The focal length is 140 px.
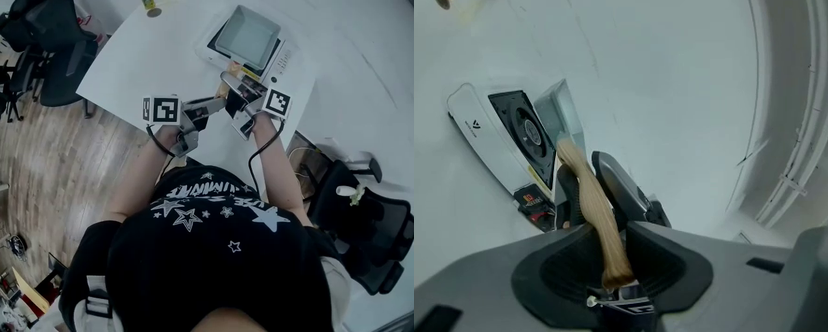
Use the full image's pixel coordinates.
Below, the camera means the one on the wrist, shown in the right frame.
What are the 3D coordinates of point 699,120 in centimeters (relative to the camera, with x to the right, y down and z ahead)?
(38.4, -21.6, 62.7)

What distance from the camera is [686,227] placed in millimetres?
1220

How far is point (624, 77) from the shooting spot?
1.383ft

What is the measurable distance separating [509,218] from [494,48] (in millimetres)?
467

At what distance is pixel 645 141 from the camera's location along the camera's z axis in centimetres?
58.1

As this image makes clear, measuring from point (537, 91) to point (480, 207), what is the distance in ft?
1.16

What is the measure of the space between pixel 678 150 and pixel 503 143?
2.259ft

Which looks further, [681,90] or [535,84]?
[681,90]

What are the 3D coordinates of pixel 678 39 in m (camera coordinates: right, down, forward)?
(0.232, -0.468, 0.403)

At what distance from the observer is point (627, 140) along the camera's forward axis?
1.808 ft

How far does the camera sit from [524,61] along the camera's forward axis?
29.2 centimetres

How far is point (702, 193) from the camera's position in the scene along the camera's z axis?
0.99 meters

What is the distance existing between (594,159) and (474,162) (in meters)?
0.24

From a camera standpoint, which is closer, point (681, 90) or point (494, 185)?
point (494, 185)

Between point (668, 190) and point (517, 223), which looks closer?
point (517, 223)

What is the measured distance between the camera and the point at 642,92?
0.47 meters

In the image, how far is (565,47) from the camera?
314 millimetres
